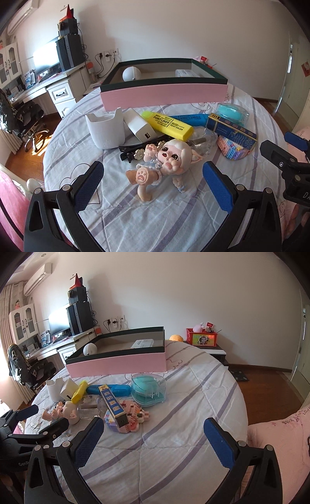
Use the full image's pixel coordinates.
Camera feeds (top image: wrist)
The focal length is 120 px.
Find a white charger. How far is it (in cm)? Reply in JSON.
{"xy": [140, 130], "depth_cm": 14.7}
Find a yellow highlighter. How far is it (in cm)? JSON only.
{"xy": [167, 125], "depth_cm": 15.7}
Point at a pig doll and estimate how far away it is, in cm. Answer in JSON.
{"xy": [166, 160], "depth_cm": 10.8}
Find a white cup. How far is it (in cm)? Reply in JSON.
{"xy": [106, 131], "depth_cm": 15.0}
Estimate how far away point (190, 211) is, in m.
0.096
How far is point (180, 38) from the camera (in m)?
1.082
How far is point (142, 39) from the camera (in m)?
1.084
